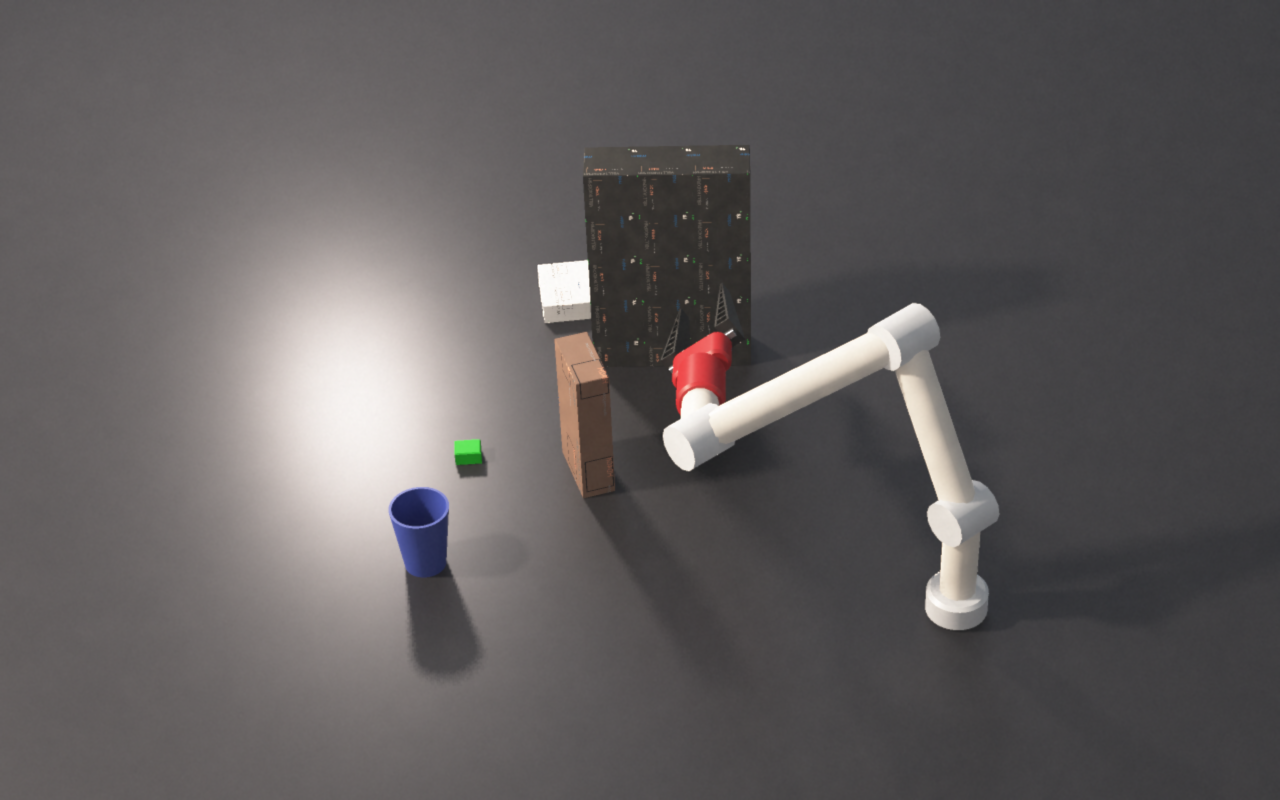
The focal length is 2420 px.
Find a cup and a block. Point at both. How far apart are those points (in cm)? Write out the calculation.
Cup: pixel (421, 529), depth ≈ 268.6 cm
Block: pixel (468, 452), depth ≈ 288.0 cm
Gap in the image plane ≈ 9.0 cm
Depth gap = 288.0 - 268.6 = 19.4 cm
Distance = √(gap in the image plane² + depth gap²) = √(9.0² + 19.4²) = 21.4 cm
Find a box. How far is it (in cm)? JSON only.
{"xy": [565, 291], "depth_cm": 309.6}
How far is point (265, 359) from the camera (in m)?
3.055
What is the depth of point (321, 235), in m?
3.252
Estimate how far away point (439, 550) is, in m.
2.726
